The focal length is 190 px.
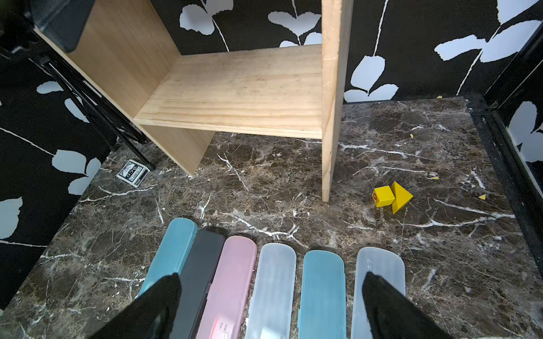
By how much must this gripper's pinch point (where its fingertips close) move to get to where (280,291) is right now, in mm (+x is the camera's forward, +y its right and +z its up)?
(262, 21, -154)

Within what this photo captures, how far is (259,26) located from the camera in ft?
1.536

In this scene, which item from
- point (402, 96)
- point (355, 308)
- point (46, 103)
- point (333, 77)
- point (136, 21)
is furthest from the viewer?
point (46, 103)

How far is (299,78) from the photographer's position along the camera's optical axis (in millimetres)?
322

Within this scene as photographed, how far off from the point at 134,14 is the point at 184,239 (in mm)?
440

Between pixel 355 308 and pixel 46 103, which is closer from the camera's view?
pixel 355 308

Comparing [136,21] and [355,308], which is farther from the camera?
[136,21]

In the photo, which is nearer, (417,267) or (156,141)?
(417,267)

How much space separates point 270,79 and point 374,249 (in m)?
0.348

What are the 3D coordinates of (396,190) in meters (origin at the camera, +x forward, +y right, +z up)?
(0.380, 0.256, -0.030)

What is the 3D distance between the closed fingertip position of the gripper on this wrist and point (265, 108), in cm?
26.0

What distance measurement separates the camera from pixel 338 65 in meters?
0.188

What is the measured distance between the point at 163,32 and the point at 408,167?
61.2 cm

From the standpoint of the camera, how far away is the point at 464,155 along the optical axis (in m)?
0.412

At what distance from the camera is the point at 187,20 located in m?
0.482

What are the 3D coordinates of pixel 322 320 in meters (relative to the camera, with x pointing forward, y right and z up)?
(0.322, 0.091, -0.231)

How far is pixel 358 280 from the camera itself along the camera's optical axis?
337mm

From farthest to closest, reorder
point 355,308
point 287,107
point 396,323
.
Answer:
point 355,308 > point 287,107 > point 396,323

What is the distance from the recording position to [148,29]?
1.270 feet

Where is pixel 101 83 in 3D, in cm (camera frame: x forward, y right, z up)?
(31.6, -27.8, 14.1)

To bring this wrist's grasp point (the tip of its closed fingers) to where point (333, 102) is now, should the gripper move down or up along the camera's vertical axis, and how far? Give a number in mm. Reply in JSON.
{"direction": "up", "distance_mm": 126}

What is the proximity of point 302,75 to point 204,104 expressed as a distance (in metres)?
0.182

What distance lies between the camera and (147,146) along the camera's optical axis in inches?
26.71

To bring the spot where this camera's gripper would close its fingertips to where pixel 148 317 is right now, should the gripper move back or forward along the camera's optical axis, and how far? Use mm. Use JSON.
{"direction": "back", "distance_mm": 23}

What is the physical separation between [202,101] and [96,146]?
2.018 feet

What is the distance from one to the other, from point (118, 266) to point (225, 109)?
0.458 m

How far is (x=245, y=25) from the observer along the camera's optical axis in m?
0.472
